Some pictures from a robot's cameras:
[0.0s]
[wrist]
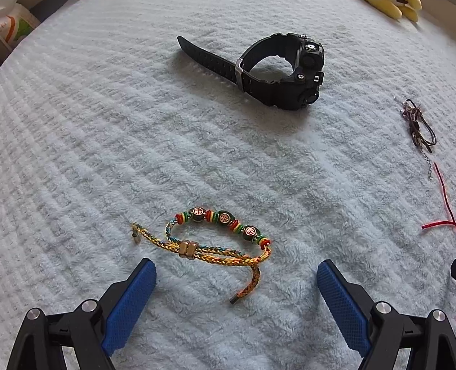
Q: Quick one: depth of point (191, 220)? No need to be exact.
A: approx. 0.13 m
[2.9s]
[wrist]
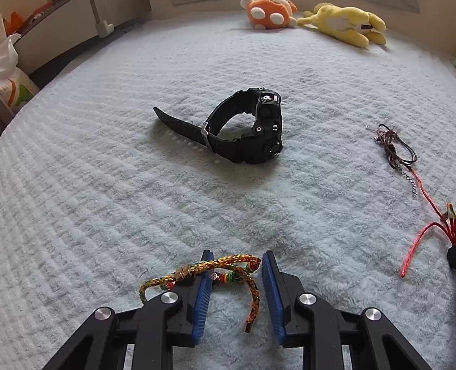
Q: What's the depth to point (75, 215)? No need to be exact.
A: approx. 0.16 m
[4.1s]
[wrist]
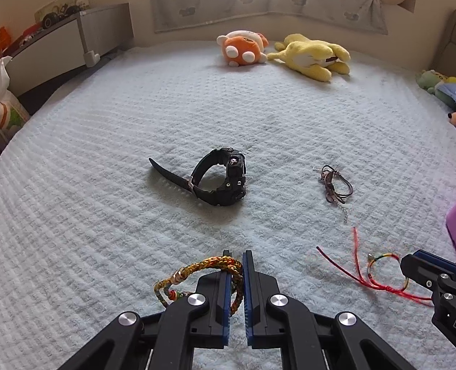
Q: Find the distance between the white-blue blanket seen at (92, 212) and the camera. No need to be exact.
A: approx. 0.25 m
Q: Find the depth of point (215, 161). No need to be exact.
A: approx. 0.28 m
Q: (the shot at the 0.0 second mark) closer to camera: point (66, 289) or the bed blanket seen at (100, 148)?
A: point (66, 289)
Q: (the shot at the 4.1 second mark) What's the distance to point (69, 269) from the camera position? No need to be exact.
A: approx. 0.19 m
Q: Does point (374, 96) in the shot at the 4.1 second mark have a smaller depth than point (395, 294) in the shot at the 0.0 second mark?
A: no
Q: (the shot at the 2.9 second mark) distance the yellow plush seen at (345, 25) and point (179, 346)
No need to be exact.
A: approx. 0.61 m
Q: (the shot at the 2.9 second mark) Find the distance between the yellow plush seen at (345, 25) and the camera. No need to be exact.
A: approx. 0.37 m
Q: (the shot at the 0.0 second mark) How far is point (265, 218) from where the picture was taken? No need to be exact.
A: approx. 0.12 m
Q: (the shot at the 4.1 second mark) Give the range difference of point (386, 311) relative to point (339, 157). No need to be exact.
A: approx. -0.15 m
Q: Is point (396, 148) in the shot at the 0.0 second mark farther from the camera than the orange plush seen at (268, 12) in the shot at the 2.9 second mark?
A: no
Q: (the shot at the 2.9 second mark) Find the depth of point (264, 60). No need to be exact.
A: approx. 0.31 m
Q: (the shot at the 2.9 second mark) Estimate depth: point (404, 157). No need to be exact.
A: approx. 0.17 m
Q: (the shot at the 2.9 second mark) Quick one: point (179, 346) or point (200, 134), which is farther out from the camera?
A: point (200, 134)
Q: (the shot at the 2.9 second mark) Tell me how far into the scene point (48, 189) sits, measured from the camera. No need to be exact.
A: approx. 0.18 m
